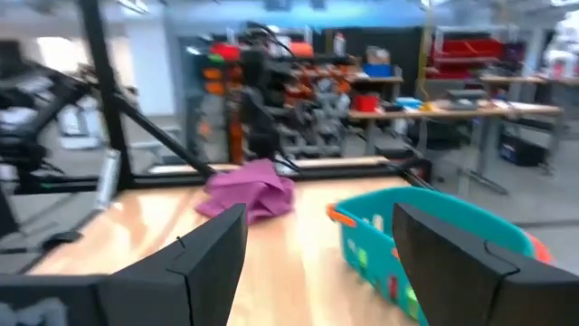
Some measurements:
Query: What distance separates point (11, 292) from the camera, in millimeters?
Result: Approximately 35 millimeters.
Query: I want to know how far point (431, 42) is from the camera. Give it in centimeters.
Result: I'd say 492.0 centimeters.
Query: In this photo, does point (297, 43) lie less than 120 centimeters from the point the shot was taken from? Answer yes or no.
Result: No.
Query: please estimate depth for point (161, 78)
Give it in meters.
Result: It's roughly 5.177 meters from the lens.
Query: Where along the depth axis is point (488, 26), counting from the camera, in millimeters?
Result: Roughly 5001 millimeters.
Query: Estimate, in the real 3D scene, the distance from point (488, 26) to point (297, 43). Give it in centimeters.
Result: Roughly 456.7 centimeters in a straight line.
